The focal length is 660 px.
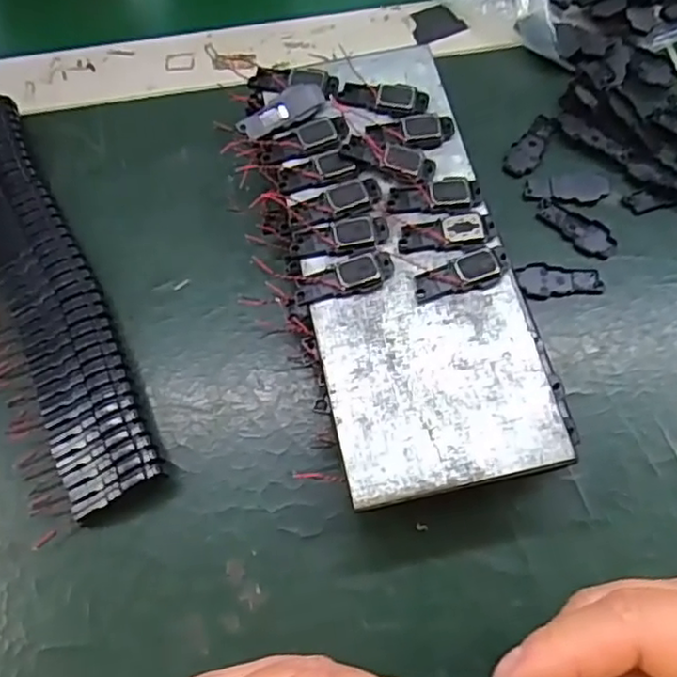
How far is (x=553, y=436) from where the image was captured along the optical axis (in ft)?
0.758

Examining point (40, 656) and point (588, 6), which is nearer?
point (40, 656)

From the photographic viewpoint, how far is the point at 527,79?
1.131 feet

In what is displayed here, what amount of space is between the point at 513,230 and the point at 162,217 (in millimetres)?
169

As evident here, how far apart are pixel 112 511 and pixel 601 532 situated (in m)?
0.193

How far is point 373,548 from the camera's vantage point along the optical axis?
25.7 centimetres

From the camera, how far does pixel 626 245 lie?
0.304 metres

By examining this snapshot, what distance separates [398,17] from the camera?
1.193 ft

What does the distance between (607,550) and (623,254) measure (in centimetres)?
13.2

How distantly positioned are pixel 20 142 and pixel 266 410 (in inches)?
7.26

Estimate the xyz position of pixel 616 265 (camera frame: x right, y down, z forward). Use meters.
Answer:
(0.127, -0.033, 0.300)

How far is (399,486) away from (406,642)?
0.064 metres

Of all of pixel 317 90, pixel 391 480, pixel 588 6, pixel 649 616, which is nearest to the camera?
pixel 649 616

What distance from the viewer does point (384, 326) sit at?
0.825 ft

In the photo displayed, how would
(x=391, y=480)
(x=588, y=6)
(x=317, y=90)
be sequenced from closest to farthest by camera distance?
1. (x=391, y=480)
2. (x=317, y=90)
3. (x=588, y=6)

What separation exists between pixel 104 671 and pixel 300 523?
0.288ft

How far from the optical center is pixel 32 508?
0.263 metres

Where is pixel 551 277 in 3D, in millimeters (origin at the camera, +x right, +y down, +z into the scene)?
(97, -28, 298)

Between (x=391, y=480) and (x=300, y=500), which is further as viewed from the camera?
(x=300, y=500)

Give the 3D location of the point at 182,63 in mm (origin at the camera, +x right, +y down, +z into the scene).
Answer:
(-84, -149, 356)

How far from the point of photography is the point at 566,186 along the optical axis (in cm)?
31.5

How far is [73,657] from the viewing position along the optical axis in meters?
0.241

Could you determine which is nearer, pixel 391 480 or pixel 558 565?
pixel 391 480
